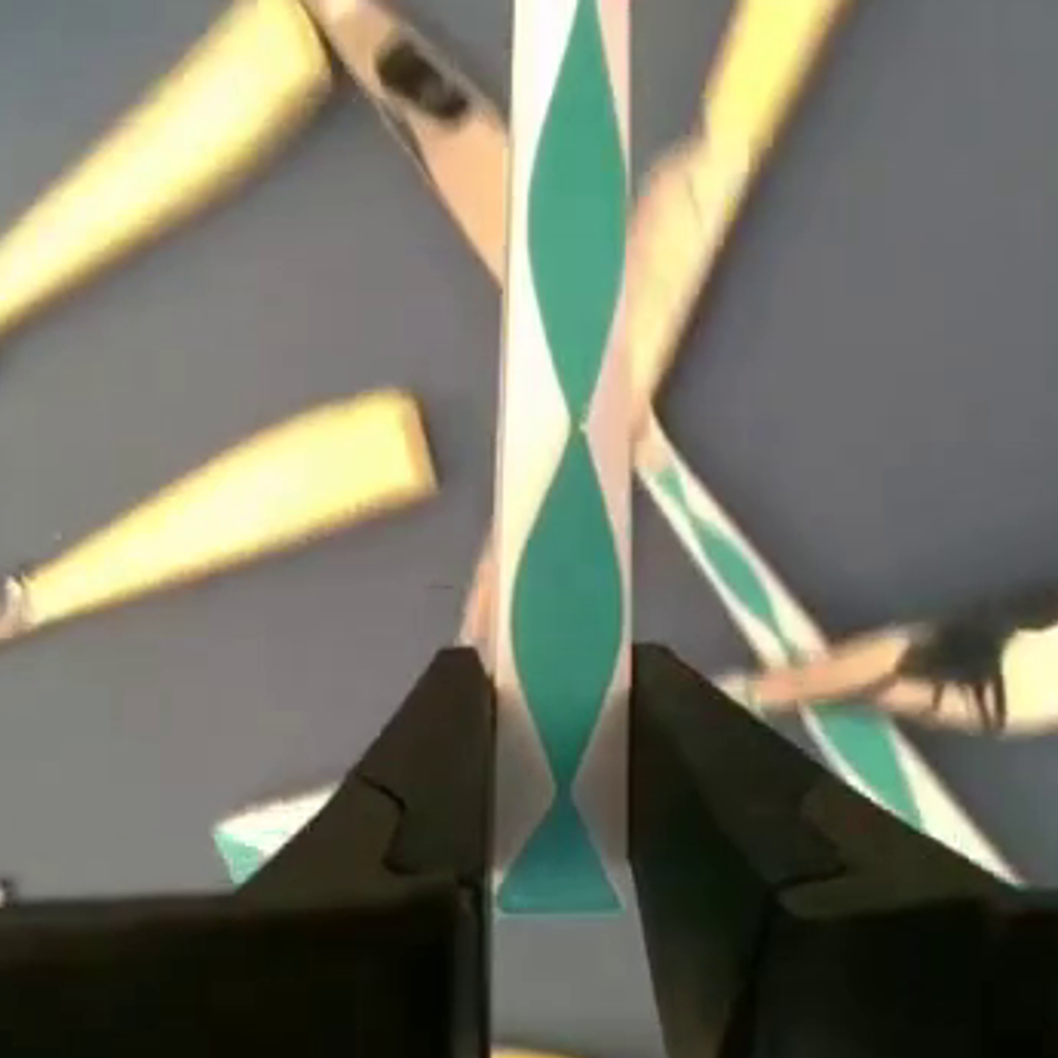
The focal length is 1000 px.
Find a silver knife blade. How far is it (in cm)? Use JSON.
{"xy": [443, 121], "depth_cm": 17.1}
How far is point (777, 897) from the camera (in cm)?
6.1
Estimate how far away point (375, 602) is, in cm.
19.6
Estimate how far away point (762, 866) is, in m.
0.06
